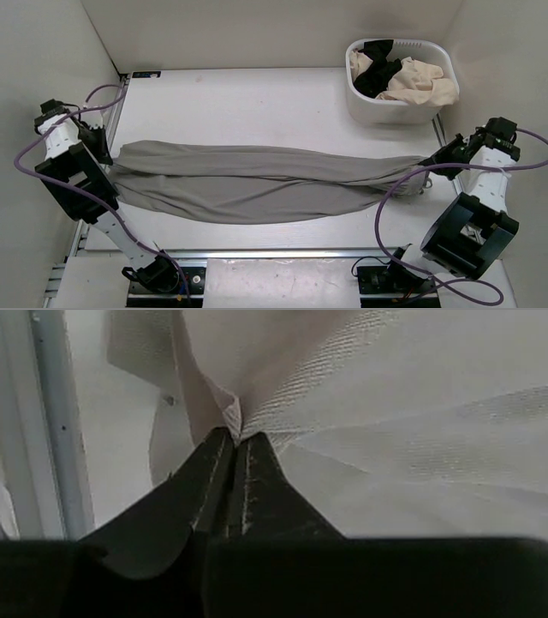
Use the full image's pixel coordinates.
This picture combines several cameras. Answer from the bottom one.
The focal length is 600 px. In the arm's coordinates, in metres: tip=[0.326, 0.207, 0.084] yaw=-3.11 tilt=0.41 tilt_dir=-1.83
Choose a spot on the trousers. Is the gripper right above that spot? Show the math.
Trousers: at (469, 310)
Spot straight below the gripper: (228, 383)
Error right in the picture ≈ 0.081 m
Error up in the picture ≈ 0.011 m
Picture right, in the arm's axes = (cos(yaw), sin(yaw)) = (cos(-3.11), sin(-3.11)) = (-1.000, -0.032)
Picture up, in the arm's axes = (-sin(yaw), cos(yaw)) = (0.032, -1.000)
Move = error right * picture right + error up * picture up = 0.081 * (-1.000, -0.032) + 0.011 * (0.032, -1.000) = (-0.081, -0.014) m
Target = tip + move = (0.326, 0.207) + (-0.081, -0.014) = (0.245, 0.193) m
Distance to move = sqrt((-0.081)^2 + (-0.014)^2) = 0.082 m
Lined up (within 0.02 m)? 0.082 >= 0.02, so no
